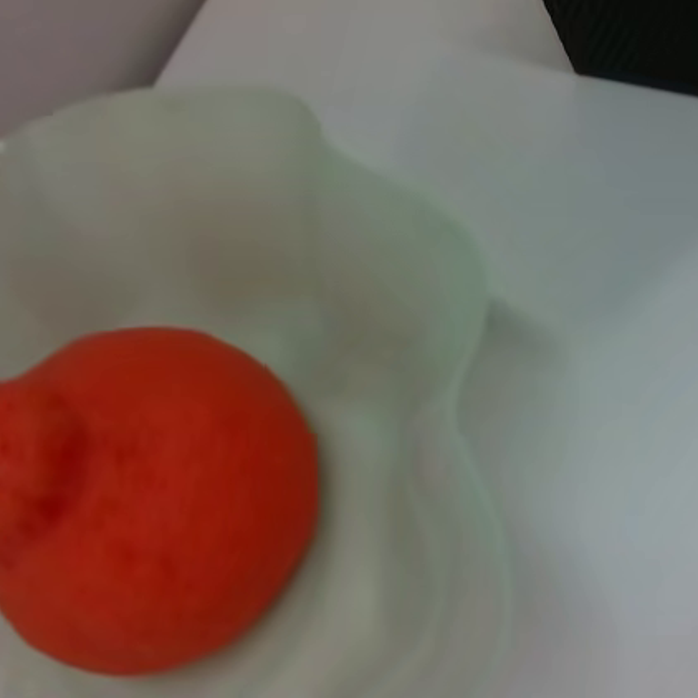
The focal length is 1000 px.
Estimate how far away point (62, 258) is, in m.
0.285
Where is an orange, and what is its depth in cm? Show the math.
Pixel: (128, 521)
Endpoints: (57, 352), (228, 642)
Size in the image = √((228 - 57)² + (642 - 352)²) = 337 px
Real size ≈ 7.9 cm
Distance = focal length · real size / size in the image = 1000 · 7.9 / 337 = 23.4 cm
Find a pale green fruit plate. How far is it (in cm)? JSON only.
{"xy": [392, 252], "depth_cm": 23.8}
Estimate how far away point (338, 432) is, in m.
0.263
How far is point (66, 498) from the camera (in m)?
0.212
